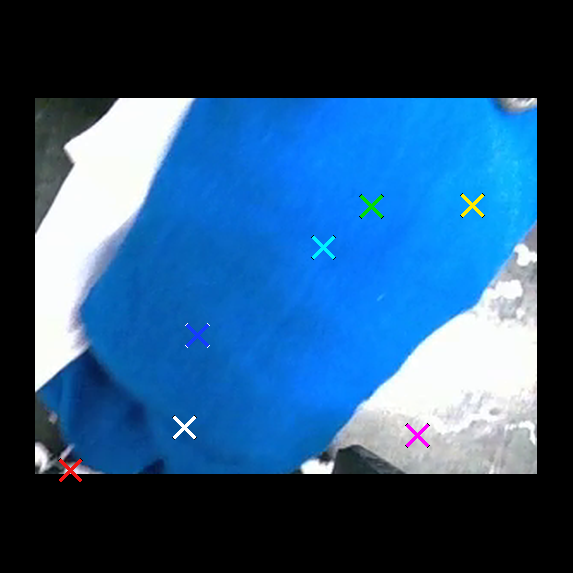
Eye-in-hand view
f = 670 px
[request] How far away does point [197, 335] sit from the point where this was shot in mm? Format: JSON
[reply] {"value_mm": 118}
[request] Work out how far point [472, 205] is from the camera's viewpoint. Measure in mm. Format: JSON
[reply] {"value_mm": 119}
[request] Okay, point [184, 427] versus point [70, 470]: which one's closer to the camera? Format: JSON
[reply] {"value": "point [184, 427]"}
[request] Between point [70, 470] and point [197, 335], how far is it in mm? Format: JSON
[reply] {"value_mm": 59}
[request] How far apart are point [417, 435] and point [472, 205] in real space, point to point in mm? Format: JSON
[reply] {"value_mm": 66}
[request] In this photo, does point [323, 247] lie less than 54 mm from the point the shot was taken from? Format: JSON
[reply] {"value": false}
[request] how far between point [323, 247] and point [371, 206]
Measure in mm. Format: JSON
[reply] {"value_mm": 10}
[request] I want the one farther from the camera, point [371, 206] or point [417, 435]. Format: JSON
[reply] {"value": "point [417, 435]"}
